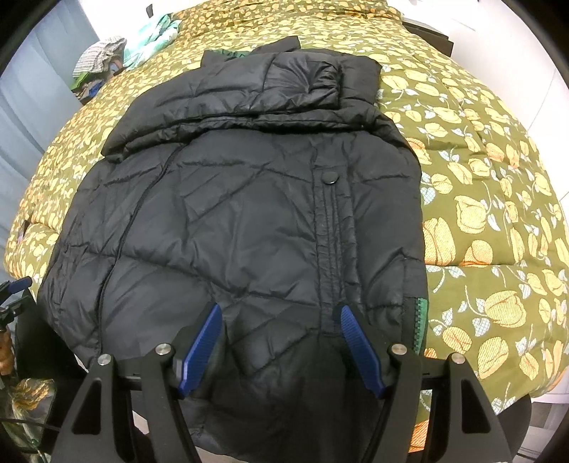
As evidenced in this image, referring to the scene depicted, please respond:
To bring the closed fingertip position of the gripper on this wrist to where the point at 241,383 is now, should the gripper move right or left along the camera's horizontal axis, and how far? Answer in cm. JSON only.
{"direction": "left", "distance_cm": 2.5}

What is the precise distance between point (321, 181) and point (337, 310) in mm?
107

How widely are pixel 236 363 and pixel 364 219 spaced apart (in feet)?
0.43

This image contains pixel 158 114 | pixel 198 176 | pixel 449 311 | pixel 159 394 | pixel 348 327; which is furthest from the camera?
pixel 158 114

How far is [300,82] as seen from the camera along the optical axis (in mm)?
215

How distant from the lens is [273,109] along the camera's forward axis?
0.21 metres

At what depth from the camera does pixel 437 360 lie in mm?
64

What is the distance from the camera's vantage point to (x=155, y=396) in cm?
4.6

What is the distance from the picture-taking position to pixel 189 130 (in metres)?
0.23

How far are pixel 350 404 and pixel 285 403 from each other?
0.04 meters

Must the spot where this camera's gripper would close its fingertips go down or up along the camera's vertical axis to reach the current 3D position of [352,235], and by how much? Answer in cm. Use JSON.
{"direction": "up", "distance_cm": 4.3}

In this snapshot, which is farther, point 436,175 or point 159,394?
point 436,175

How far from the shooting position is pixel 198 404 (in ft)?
0.34

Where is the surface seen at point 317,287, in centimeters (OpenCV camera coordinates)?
(2.6, 3.0, 14.9)

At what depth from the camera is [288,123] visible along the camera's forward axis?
213 mm

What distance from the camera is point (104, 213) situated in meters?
0.21

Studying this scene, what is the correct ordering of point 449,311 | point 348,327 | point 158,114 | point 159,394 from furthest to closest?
point 158,114
point 449,311
point 348,327
point 159,394

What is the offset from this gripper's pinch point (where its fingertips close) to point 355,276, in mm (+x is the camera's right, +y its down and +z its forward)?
(49, -15, 11)

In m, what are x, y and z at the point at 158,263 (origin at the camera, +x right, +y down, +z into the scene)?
(-0.098, 0.014, 0.155)

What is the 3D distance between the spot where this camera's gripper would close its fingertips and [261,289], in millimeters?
23

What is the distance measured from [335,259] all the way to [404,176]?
94 mm

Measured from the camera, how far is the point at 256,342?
0.13 metres

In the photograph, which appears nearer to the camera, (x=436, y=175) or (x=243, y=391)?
(x=243, y=391)

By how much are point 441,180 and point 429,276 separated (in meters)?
0.12

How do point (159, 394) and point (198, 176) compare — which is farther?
point (198, 176)

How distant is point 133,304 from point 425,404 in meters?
0.24

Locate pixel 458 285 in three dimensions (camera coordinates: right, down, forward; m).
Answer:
(0.162, 0.037, 0.148)
